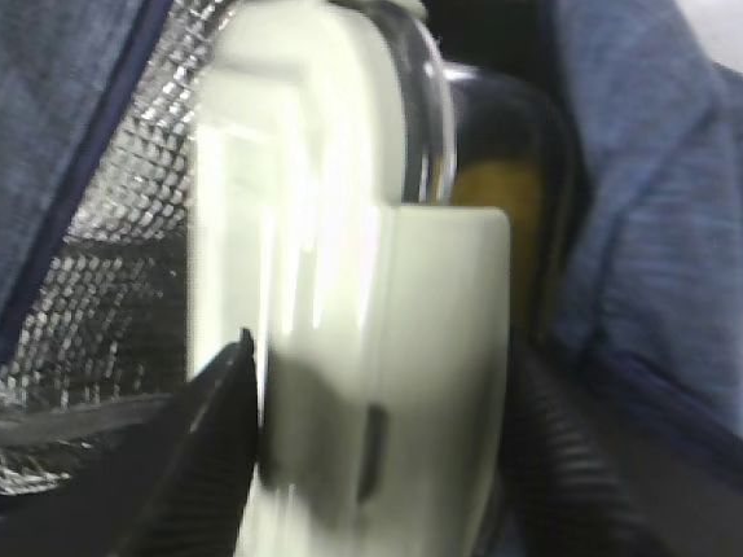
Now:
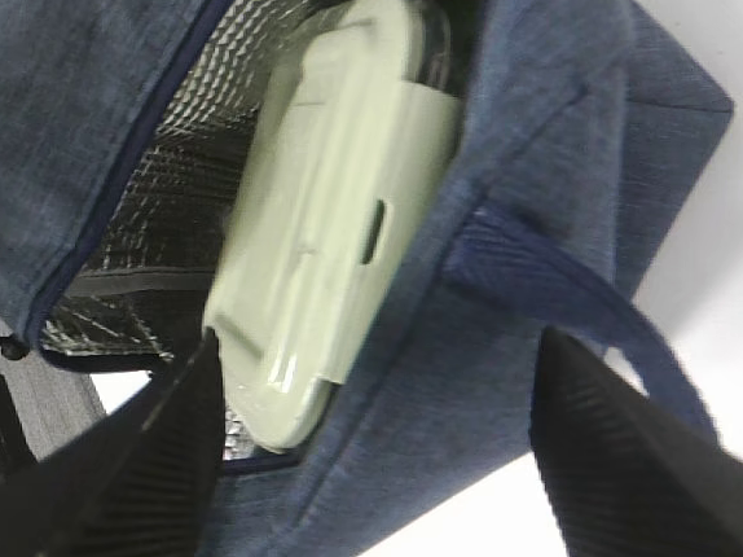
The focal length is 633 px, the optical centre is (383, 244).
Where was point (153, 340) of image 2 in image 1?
hidden
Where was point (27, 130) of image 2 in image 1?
out of view
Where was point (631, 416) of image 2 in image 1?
on the gripper
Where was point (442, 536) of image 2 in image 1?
out of view
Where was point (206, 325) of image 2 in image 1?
hidden
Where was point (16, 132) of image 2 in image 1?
out of view
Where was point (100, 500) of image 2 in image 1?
on the gripper
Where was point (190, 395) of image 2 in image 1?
on the gripper
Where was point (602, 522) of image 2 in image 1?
on the gripper
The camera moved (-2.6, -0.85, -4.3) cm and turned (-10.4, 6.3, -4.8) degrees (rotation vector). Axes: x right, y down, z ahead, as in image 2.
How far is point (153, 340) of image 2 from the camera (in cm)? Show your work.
Match in image 1: hidden, so can't triangulate
Depth by eye ≈ 26.9 cm
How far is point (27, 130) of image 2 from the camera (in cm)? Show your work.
Match in image 1: out of view, so can't triangulate
Depth by eye ≈ 18.7 cm
